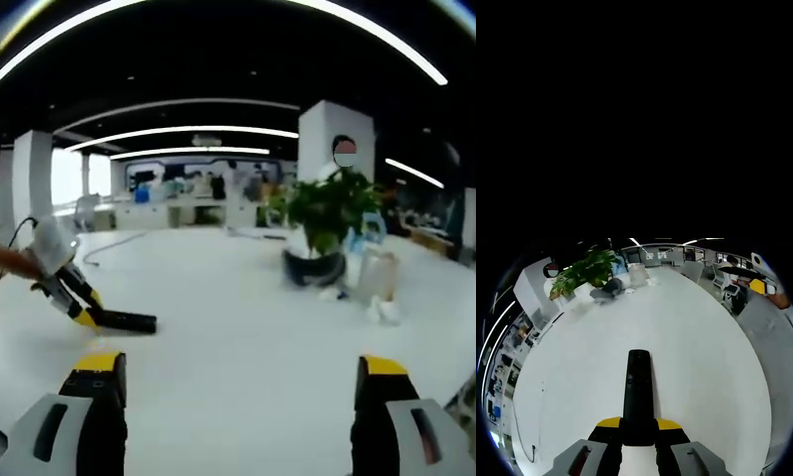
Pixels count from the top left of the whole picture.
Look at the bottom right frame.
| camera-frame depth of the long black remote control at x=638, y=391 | 0.122 m |
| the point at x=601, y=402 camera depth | 0.162 m |
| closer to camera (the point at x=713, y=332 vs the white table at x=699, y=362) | the white table at x=699, y=362 |
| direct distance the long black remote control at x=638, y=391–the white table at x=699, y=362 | 0.119 m |
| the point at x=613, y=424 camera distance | 0.085 m |
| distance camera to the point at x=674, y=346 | 0.192 m |
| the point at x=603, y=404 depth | 0.160 m |
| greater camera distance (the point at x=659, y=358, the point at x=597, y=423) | the point at x=659, y=358 |
